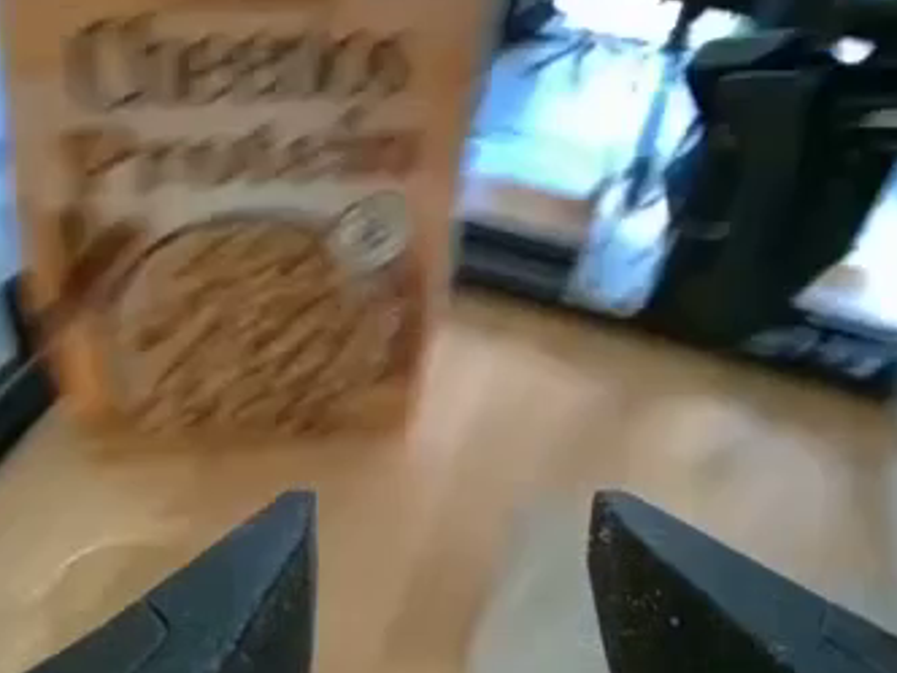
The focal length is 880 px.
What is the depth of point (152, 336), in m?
0.47
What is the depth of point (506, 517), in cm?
50.2
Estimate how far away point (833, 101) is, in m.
0.24
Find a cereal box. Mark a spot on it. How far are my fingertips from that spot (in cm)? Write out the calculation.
Where the fingertips would meet: at (451, 525), depth ≈ 11.0 cm
Cereal box: at (244, 20), depth ≈ 36.6 cm
Forward = object depth − fingertip depth = 36.6 − 11.0 = 25.6 cm
Right of the fingertips ≈ -6.3 cm
Down from the fingertips ≈ -16.7 cm
Distance = √(forward² + right² + down²) = √(25.6² + (-6.3)² + (-16.7)²) = 31.2 cm
